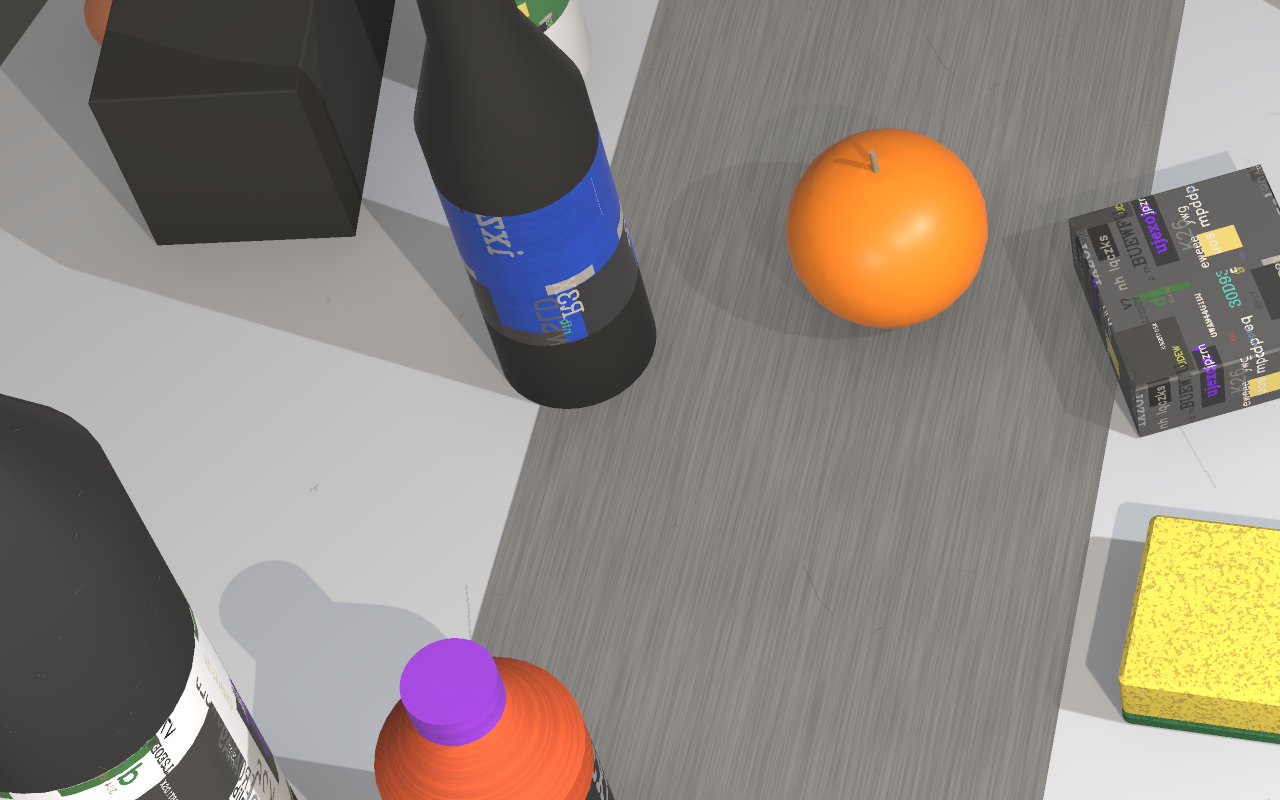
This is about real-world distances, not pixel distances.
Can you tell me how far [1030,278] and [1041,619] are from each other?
0.146 metres

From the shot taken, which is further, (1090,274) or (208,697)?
(1090,274)

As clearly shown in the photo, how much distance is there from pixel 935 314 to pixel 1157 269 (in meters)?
0.081

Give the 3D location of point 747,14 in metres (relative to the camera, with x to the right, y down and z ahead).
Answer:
(0.043, -0.154, 1.285)

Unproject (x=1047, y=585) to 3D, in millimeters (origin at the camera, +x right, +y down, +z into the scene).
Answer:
(140, 64, 1108)

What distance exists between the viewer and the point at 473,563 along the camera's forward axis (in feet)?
3.795

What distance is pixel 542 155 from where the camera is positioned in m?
1.077

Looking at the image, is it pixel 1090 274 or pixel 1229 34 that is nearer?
pixel 1090 274

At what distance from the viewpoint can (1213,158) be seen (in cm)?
120.2

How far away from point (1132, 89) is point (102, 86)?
38.9 centimetres

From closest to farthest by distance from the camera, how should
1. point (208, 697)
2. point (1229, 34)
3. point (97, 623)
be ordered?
point (97, 623)
point (208, 697)
point (1229, 34)

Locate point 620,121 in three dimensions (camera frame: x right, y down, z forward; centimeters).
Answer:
(-0.8, -10.9, 126.5)

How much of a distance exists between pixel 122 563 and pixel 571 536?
0.897 ft

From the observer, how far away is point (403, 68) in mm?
1302

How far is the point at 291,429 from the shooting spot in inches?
47.50

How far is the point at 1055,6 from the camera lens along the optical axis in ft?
4.130

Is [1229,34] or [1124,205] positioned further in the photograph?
[1229,34]

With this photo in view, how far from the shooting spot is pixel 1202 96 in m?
1.220

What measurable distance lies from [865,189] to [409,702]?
28.3cm

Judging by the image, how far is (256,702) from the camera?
113.9cm

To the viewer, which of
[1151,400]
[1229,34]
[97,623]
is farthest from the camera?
[1229,34]

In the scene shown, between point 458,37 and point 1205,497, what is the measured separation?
12.04 inches

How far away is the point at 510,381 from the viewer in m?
1.196
